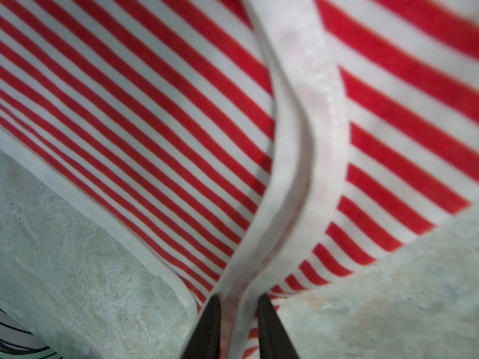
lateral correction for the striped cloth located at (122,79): left
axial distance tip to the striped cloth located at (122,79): 29 millimetres
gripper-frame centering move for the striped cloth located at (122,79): left: 43 millimetres, up: 84 millimetres
